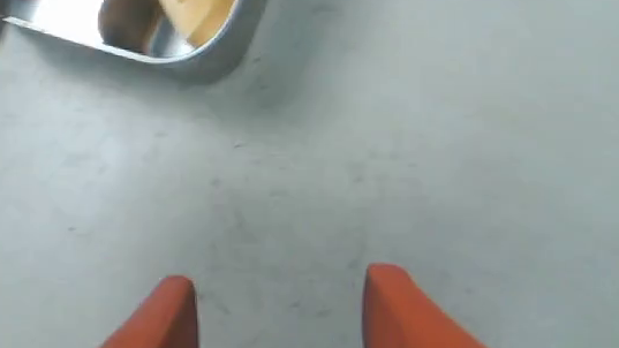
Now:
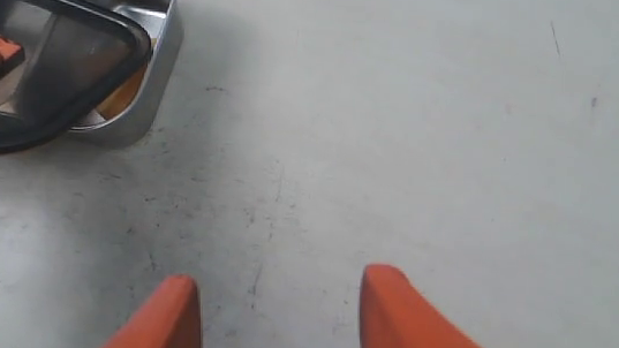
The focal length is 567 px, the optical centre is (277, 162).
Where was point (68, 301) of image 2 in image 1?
[146, 256]
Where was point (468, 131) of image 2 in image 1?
out of view
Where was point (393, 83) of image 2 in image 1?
[563, 8]
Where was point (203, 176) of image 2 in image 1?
[302, 122]
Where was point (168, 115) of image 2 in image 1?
[264, 44]
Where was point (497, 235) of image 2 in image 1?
out of view
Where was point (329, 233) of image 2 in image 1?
[458, 203]
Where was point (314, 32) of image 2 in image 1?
out of view
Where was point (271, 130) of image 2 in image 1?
[390, 67]
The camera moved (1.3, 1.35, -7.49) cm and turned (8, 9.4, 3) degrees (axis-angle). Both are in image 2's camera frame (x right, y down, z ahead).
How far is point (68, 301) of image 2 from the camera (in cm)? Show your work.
Same point in image 1: (146, 256)
Lens distortion: small
With the camera's turn undone = (146, 256) rotated by (-8, -9.4, -3) degrees = (44, 358)
Disparity in y = 358 − 301 = 57 px
Pixels from centre = 358 − 162 = 196 px
Depth = (focal length × move down − pixels from centre × move ahead) ÷ disparity = (567 × 1.35 − 196 × (-7.49)) ÷ 57 = (765.45 − (-1468.04)) ÷ 57 = 2233.49 ÷ 57 = 39.2 cm
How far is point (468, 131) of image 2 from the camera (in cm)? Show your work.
Same point in image 1: out of view, so can't triangulate
Depth by eye ≈ 40.4 cm
